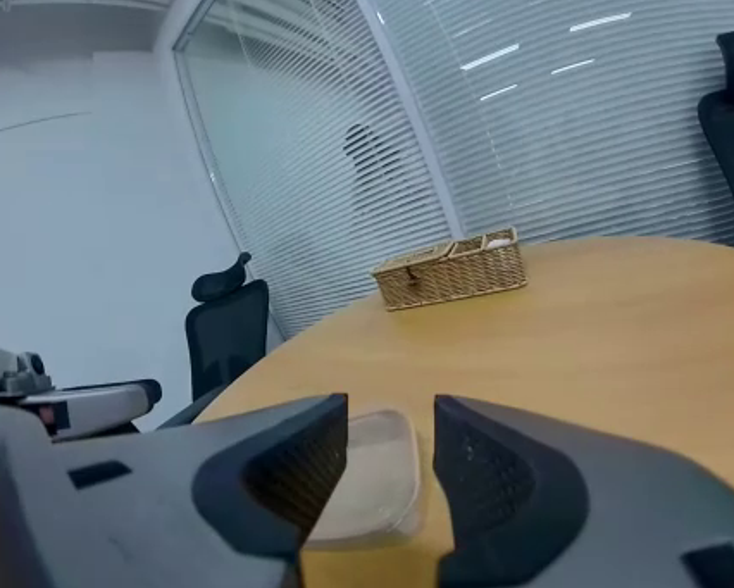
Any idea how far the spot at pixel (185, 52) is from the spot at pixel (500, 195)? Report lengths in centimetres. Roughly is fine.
~188 cm
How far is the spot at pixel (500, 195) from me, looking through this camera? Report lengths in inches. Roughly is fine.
Roughly 25 in.
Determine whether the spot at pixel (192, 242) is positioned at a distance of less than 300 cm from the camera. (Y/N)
Y
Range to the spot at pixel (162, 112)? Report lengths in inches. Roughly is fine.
Maybe 43 in.
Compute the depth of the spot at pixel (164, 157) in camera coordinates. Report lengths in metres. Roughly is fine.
About 1.13 m from the camera.
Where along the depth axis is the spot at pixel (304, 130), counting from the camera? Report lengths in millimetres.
It's roughly 848 mm from the lens.
